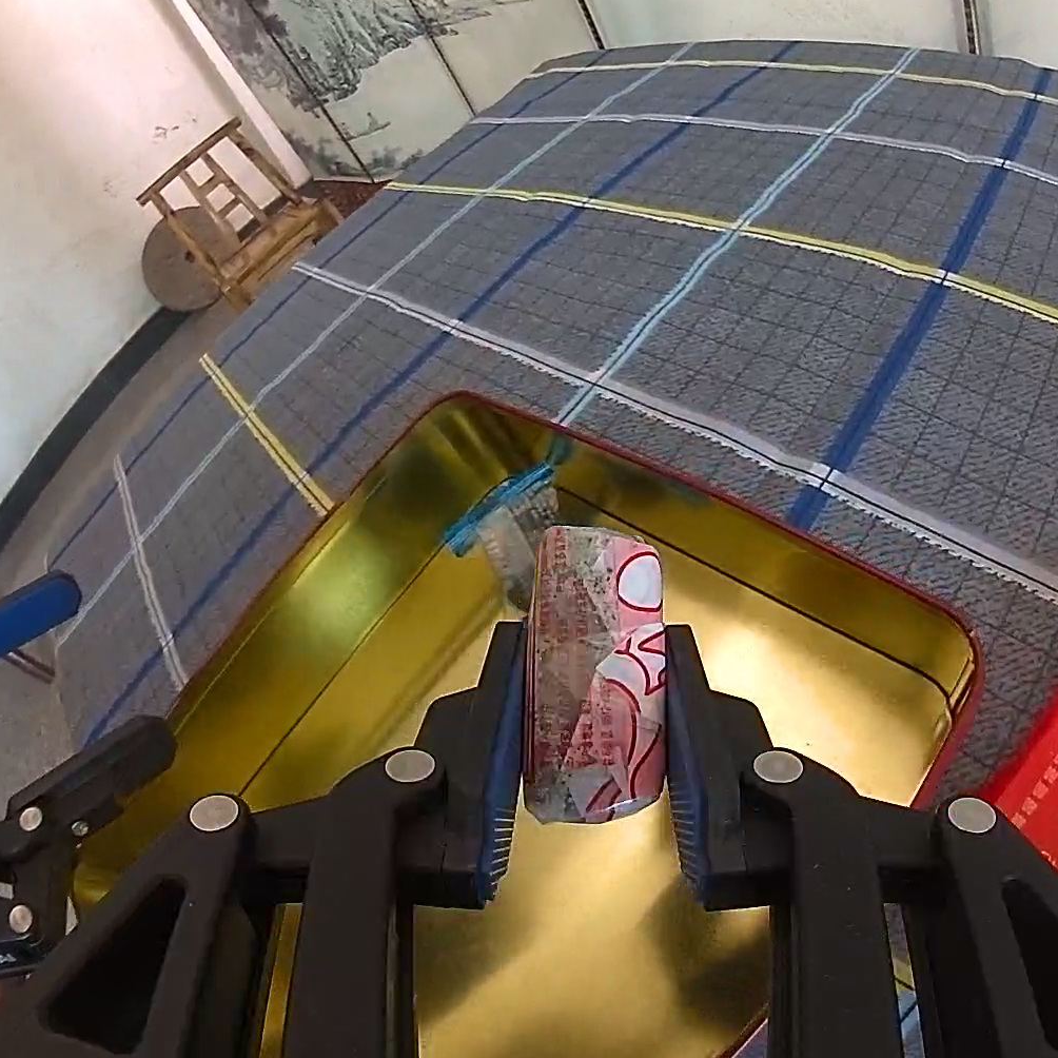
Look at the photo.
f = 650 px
(1) Give me the width of the pink-printed plastic pack, please. In mm, please. Answer in a sentence.
Solution: The real-world width of the pink-printed plastic pack is close to 23 mm.
